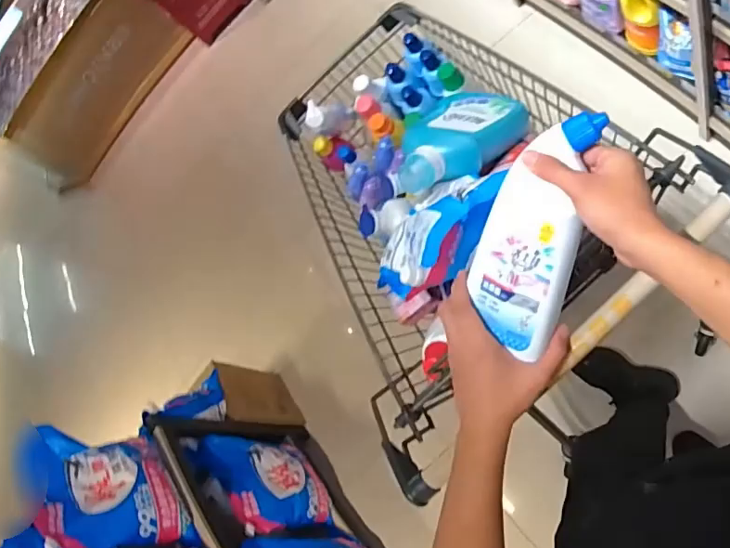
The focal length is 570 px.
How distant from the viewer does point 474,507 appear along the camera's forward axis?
49.3 centimetres

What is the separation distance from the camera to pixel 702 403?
1.250 meters

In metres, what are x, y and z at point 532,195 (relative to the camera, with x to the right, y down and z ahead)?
(0.145, -0.069, 0.484)

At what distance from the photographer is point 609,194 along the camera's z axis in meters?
0.431

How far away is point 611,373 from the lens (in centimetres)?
131.7

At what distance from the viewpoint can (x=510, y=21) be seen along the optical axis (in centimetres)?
201.0

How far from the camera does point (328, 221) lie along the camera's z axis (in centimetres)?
101.8

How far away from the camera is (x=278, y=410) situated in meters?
1.812

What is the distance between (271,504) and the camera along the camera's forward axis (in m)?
1.469

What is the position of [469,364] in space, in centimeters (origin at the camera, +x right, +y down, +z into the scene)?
(9.8, 8.6, 54.0)

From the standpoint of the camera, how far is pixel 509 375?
522 millimetres

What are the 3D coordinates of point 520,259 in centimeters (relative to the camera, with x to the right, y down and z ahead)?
(14.2, -1.4, 50.9)
